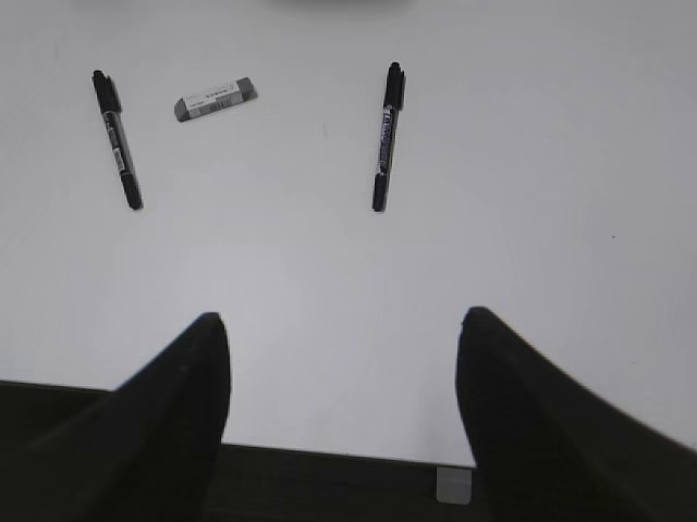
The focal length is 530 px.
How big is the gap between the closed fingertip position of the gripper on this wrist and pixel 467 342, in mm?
28

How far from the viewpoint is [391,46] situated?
46.2 centimetres

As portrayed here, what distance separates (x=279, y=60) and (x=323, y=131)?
0.280ft

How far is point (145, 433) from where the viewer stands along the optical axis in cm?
7.5

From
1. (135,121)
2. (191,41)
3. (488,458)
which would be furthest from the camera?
(191,41)

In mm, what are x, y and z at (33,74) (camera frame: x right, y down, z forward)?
(-265, -140, 450)

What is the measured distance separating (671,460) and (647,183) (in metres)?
0.380

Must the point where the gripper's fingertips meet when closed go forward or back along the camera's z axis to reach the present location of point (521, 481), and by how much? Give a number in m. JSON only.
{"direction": "back", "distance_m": 0.035}

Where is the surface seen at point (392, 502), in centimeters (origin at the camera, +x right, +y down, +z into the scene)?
(2.4, 14.7, 30.2)

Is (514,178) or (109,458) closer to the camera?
(109,458)

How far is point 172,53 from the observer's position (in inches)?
18.09

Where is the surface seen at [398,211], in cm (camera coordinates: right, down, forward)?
(3.4, -2.2, 38.5)

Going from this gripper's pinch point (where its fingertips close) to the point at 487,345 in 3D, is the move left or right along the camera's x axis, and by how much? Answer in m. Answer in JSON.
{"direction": "right", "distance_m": 0.027}

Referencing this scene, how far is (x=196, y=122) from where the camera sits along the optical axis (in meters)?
0.424

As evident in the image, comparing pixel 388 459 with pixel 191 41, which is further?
pixel 191 41

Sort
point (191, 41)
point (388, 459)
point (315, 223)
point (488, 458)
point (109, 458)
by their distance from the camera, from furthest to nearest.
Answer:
point (191, 41) → point (315, 223) → point (388, 459) → point (488, 458) → point (109, 458)

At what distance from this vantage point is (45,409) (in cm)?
32.5

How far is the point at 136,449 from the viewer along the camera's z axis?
71 mm

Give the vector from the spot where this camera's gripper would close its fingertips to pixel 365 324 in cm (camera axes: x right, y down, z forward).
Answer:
(1.1, 2.8, 22.4)

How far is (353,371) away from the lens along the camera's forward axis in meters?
0.332

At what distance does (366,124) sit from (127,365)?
24.4 centimetres

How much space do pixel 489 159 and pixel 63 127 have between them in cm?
33.2

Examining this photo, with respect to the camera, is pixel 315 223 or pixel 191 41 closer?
pixel 315 223

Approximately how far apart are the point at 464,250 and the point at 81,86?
0.337 metres

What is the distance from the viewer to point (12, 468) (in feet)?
0.215

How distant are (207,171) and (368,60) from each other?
167 millimetres

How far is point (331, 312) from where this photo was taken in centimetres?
35.0
